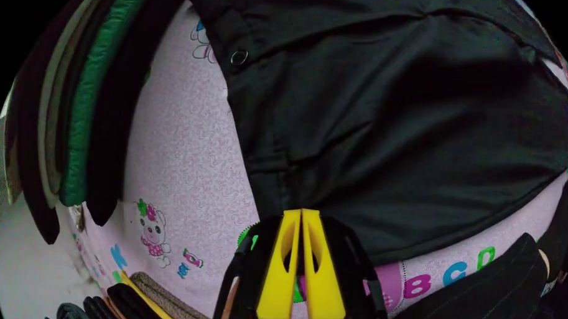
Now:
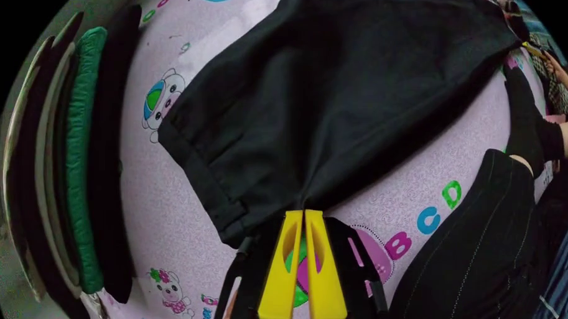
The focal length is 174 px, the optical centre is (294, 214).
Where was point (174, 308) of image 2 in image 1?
[151, 249]
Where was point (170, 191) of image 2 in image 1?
[192, 119]
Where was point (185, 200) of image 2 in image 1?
[206, 137]
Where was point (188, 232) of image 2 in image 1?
[195, 175]
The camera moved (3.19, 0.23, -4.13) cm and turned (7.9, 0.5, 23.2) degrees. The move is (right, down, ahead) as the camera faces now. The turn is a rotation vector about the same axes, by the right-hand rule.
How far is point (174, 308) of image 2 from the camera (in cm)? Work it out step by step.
In image 1: (151, 249)
Lens distortion: too large to triangulate
Depth by eye ≈ 25.8 cm
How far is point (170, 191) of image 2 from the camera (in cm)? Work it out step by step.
In image 1: (192, 119)
Lens distortion: too large to triangulate
Depth by eye ≈ 19.9 cm
